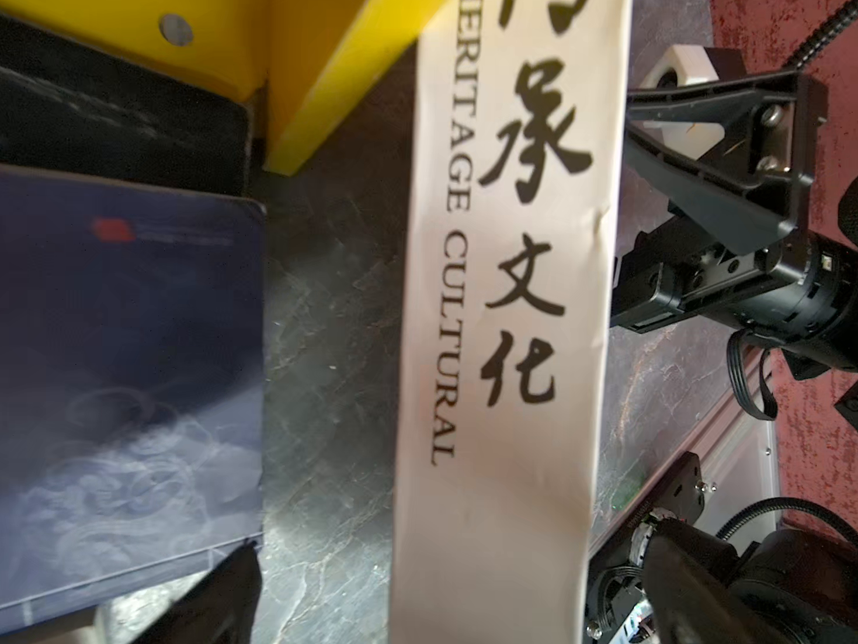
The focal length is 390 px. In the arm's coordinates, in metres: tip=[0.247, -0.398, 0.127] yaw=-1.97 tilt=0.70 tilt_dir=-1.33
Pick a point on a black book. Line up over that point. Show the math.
Black book: pixel (48, 118)
Spot straight below the gripper: (449, 567)
Gap right in the image ≈ -0.079 m
Gap up in the image ≈ 0.109 m
Image right, in the arm's axes = (cos(yaw), sin(yaw)) = (cos(-1.97), sin(-1.97)) = (-0.389, -0.921)
Image up, in the arm's axes = (-sin(yaw), cos(yaw)) = (0.921, -0.389)
Move = gap right × image right + gap up × image up = -0.079 × (-0.389, -0.921) + 0.109 × (0.921, -0.389) = (0.131, 0.030) m
Target = tip + move = (0.247, -0.398) + (0.131, 0.030) = (0.378, -0.368) m
Length of the move = √(0.131² + 0.030²) = 0.134 m
Lined up already (within 0.02 m)? 0.134 ≥ 0.02, so no
